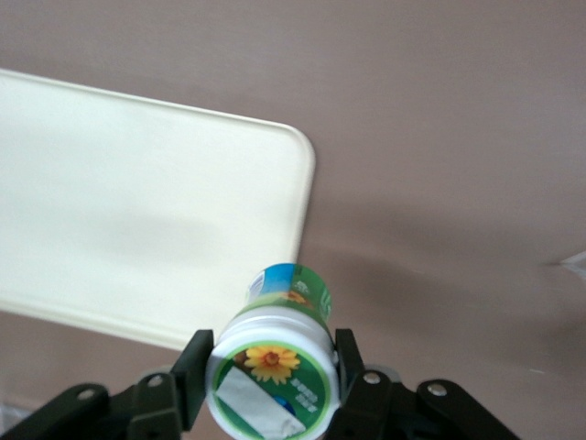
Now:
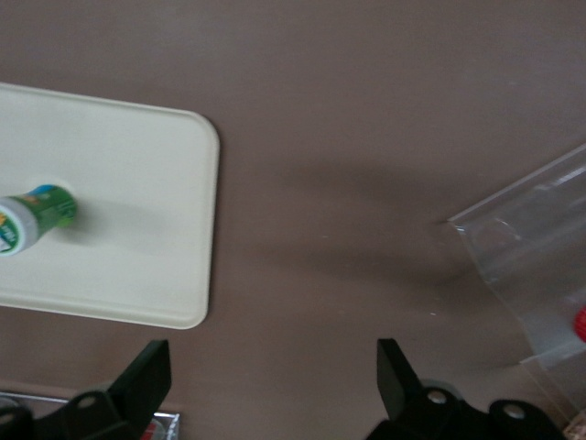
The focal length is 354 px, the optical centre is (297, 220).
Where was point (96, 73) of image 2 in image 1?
[192, 81]
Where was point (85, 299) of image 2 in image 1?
[145, 321]
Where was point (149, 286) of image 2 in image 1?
[217, 313]
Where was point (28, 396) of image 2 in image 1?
hidden
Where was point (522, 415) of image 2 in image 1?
on the gripper
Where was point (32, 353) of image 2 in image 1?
[81, 376]
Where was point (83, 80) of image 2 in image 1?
[178, 87]
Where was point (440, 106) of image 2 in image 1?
[567, 131]
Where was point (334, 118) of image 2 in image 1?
[444, 140]
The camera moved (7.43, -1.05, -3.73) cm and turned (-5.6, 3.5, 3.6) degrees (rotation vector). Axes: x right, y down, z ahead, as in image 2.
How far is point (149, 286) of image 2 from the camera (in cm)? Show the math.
Match in image 1: (217, 313)
Lens distortion: small
Without the rotation = (217, 313) rotated by (5.6, -3.5, -3.6) degrees = (201, 283)
Shift in x = 201 − 149 = 52 px
Pixels from centre = 201 − 297 = -96 px
Depth = (focal length × move right − pixels from centre × move ahead) ÷ shift = (354 × 7.43 − (-96) × (-3.73)) ÷ 52 = (2630.22 − 358.08) ÷ 52 = 2272.14 ÷ 52 = 43.7 cm
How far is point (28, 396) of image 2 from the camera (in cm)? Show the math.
Match in image 1: hidden, so can't triangulate
Estimated depth ≈ 50.0 cm
